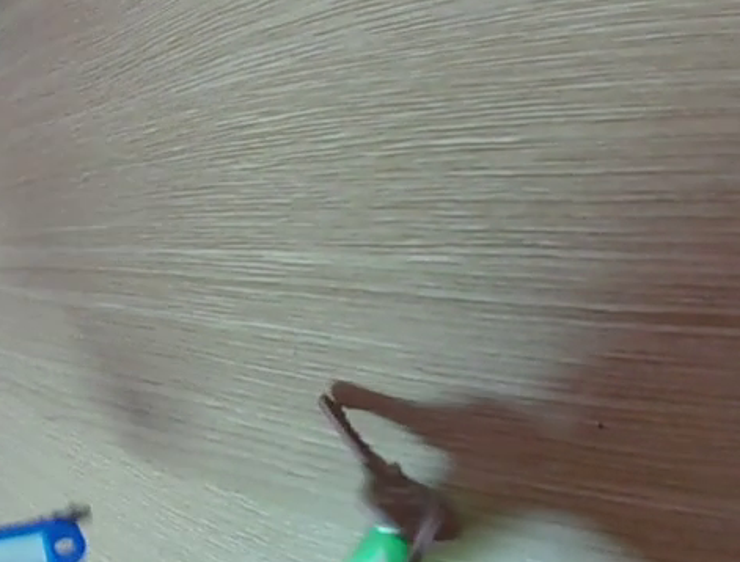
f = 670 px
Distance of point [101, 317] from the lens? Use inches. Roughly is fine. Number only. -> 7
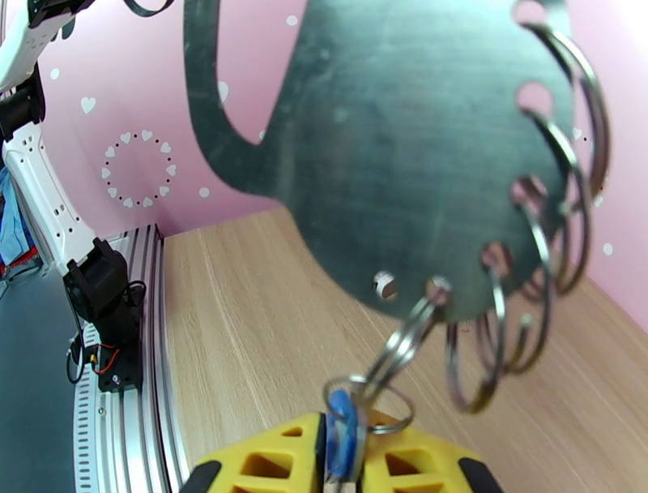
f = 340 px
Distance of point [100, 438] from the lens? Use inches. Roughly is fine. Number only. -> 11
